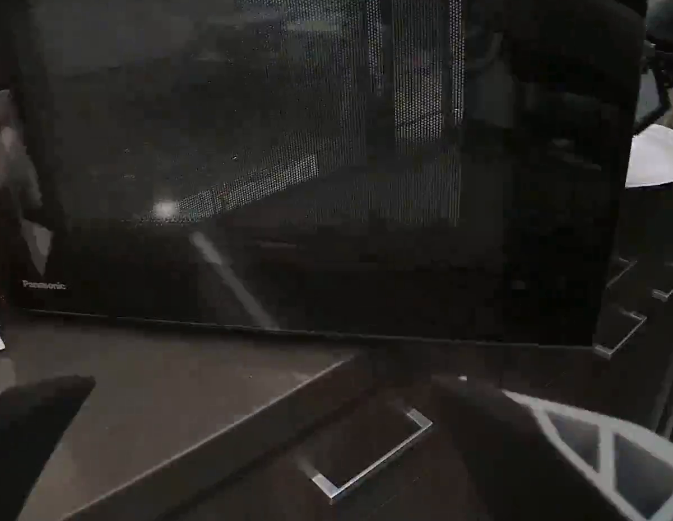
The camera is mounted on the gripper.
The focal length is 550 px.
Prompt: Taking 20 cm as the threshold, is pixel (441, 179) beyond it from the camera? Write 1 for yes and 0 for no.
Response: 1

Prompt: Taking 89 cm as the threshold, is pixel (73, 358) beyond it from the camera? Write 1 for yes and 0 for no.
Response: 0

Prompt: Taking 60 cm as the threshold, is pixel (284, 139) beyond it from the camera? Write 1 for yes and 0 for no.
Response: 0

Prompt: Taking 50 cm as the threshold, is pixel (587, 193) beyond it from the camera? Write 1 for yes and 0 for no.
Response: 0

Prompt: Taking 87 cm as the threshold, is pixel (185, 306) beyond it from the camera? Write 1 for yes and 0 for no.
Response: 0

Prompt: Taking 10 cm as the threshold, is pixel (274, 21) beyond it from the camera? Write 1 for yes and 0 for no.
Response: 1

